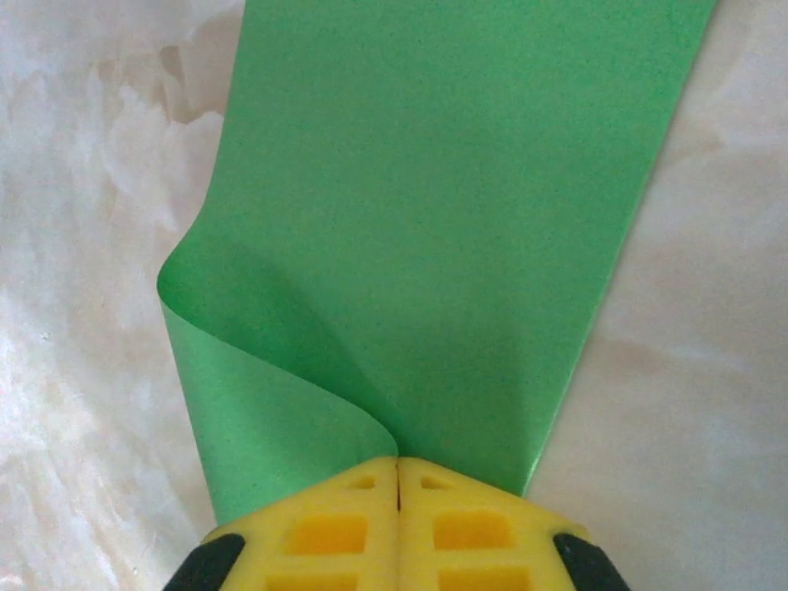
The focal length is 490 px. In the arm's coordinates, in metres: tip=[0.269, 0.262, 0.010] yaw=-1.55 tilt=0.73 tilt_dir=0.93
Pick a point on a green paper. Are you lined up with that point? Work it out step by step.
Green paper: at (387, 276)
Where the gripper would land, going straight down: (403, 479)
Gap right in the image ≈ -0.002 m
Gap up in the image ≈ 0.040 m
Image right, in the arm's axes = (cos(yaw), sin(yaw)) = (cos(-1.55), sin(-1.55)) = (0.021, -1.000)
Image up, in the arm's axes = (-sin(yaw), cos(yaw)) = (1.000, 0.021)
Move = gap right × image right + gap up × image up = -0.002 × (0.021, -1.000) + 0.040 × (1.000, 0.021) = (0.040, 0.003) m
New position = tip + move = (0.269, 0.262) + (0.040, 0.003) = (0.309, 0.265) m
Distance to move = √(0.040² + 0.003²) = 0.040 m
Lined up (within 0.02 m)? 0.040 ≥ 0.02, so no
